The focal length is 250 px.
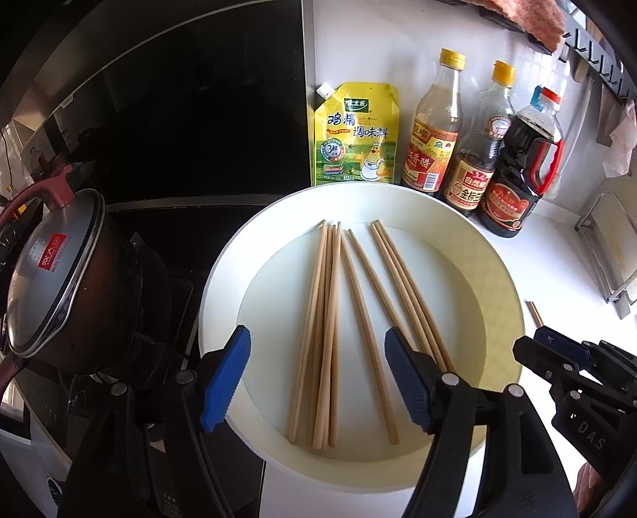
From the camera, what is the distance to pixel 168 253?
31.4 cm

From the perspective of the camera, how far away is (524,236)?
0.33m

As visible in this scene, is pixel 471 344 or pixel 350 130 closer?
pixel 471 344

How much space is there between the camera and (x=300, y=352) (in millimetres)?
213

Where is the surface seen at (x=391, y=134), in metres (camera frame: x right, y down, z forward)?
(0.110, -0.197, 0.313)

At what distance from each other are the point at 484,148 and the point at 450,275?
188mm

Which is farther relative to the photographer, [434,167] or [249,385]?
[434,167]

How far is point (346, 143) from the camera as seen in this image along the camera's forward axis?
0.33 meters

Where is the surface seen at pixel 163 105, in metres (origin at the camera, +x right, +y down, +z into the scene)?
(-0.214, -0.223, 0.231)

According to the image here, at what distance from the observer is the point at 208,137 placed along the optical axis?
0.922 ft

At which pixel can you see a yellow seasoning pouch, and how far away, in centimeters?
(354,136), 32.4 centimeters

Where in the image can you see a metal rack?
(609, 254)

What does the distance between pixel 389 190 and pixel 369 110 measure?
146 mm

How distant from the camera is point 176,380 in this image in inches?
2.66

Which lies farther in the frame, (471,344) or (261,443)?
(471,344)

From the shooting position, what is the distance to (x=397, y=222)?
28.9 centimetres

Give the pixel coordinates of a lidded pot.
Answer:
(60,279)

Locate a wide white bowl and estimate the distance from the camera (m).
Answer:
(506, 279), 0.192 m

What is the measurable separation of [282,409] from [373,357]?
0.09m

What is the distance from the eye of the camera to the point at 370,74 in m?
0.26

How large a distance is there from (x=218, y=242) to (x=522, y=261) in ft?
1.56
